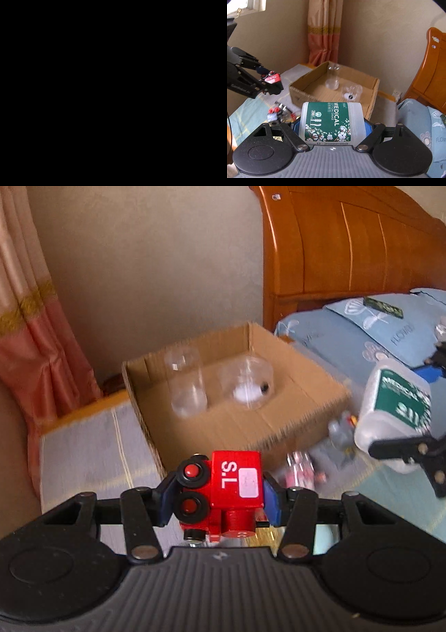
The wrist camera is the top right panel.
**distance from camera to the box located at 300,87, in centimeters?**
It's about 35.3 centimeters away.

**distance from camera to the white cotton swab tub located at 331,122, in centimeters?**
It's about 11.1 centimeters away.

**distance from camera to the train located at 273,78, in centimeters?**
It's about 18.5 centimeters away.

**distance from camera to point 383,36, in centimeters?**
It's about 68.0 centimeters away.

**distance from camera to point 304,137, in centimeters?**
It's about 9.9 centimeters away.

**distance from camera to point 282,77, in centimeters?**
It's about 44.1 centimeters away.

